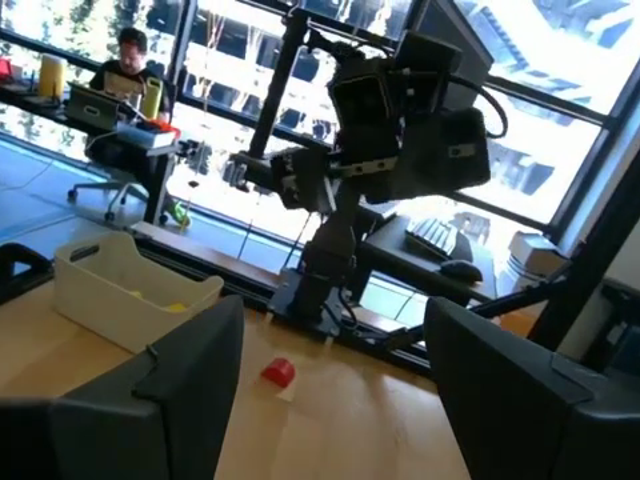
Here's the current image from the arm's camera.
Need depth of the spot at 526,432 from the camera. Tell me briefly.
=> Approximately 0.07m.
Need depth of the spot at 95,35 from the camera. Tell me briefly.
=> Approximately 3.28m.
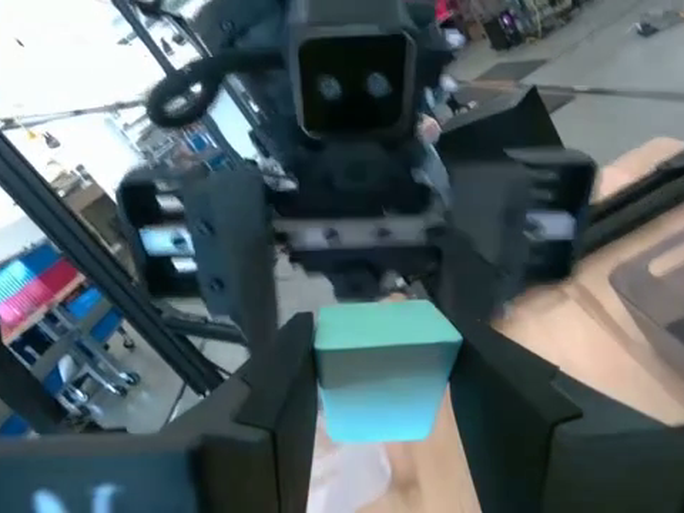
Need depth of the spot at 610,136 from the camera. Tell me briefly.
=> Approximately 2.61m.
Need depth of the spot at 147,205 from the camera. Tell me briefly.
=> Approximately 0.18m.
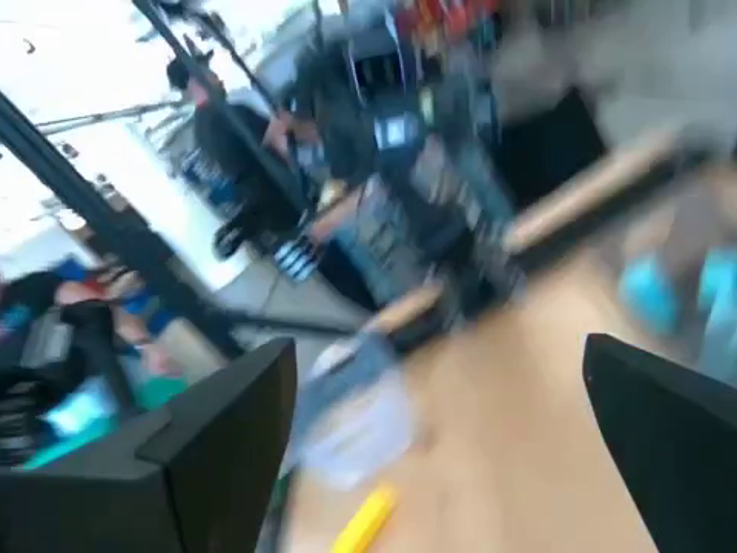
Need depth of the spot at 627,243 from the camera. Tell me briefly.
=> Approximately 0.52m.
Need depth of the spot at 607,225 from the camera. Tell me briefly.
=> Approximately 0.67m.
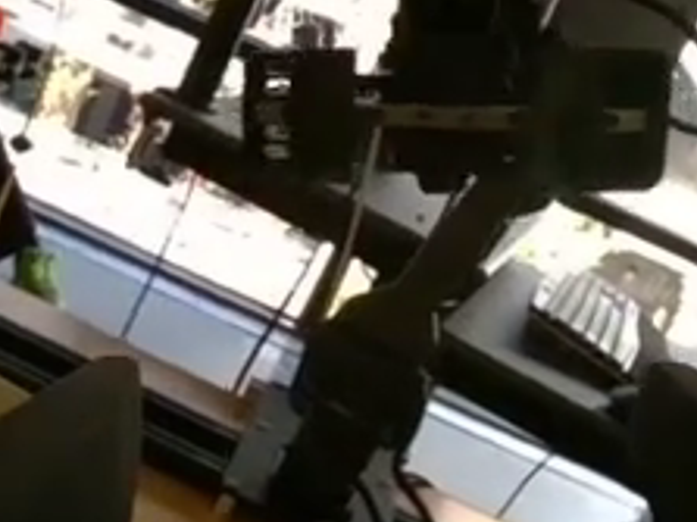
Need depth of the spot at 523,292 from the camera. Tell me briefly.
=> Approximately 1.44m.
Need depth of the spot at 332,135 from the camera. Tell me briefly.
=> Approximately 0.47m.
